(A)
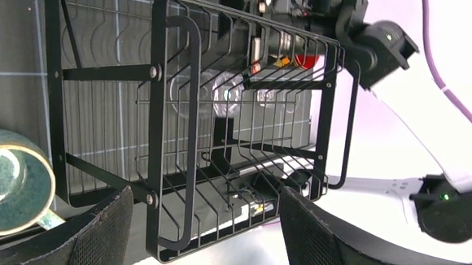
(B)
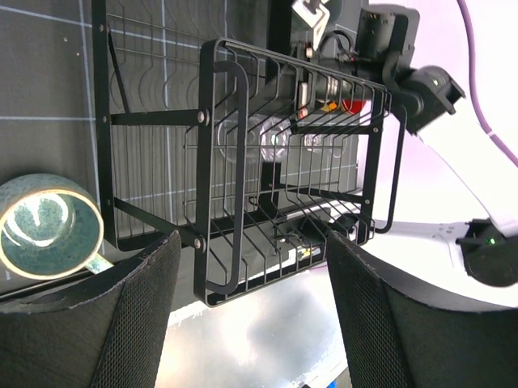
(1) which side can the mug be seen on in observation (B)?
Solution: left
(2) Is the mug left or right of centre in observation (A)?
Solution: left
